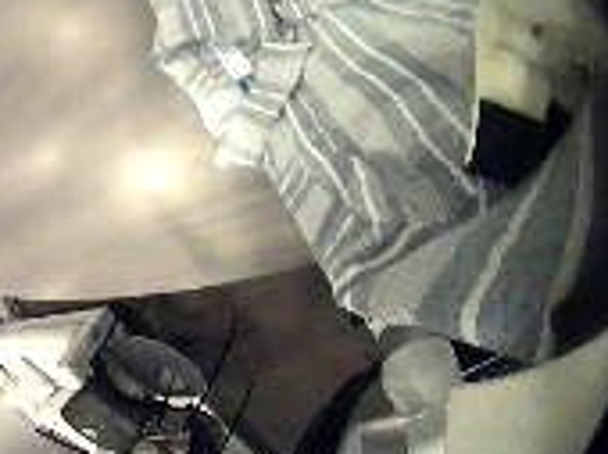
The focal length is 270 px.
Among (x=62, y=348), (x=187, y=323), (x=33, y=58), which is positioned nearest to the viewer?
(x=33, y=58)

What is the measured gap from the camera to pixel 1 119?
0.198 metres

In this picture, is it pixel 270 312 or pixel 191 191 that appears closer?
pixel 191 191

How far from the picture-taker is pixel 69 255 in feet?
1.065

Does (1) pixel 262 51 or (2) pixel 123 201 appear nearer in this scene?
(1) pixel 262 51

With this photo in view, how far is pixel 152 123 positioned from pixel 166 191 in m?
0.083

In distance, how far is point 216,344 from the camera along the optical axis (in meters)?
1.657

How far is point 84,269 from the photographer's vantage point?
34.0cm

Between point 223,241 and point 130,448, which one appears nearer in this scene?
point 223,241

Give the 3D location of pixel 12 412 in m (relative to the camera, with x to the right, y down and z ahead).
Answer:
(-3.569, 2.927, 1.747)

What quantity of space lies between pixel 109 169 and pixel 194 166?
0.118 metres

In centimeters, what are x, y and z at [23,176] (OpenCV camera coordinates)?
(-41.6, -7.6, 24.8)

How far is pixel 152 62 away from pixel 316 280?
1290 millimetres

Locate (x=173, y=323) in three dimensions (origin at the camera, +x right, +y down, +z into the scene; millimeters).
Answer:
(-795, 660, 1565)

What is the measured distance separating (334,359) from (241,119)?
70.81 inches

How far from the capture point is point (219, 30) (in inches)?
7.36

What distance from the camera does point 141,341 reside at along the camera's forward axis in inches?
37.41

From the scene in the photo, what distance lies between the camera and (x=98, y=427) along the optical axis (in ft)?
2.748

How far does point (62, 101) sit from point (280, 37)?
27.2 cm

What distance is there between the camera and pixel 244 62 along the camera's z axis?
0.677ft

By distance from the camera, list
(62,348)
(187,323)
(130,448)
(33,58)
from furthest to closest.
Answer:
(187,323) > (62,348) > (130,448) > (33,58)

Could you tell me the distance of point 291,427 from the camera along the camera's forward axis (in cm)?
226.3

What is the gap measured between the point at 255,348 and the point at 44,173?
166.1cm
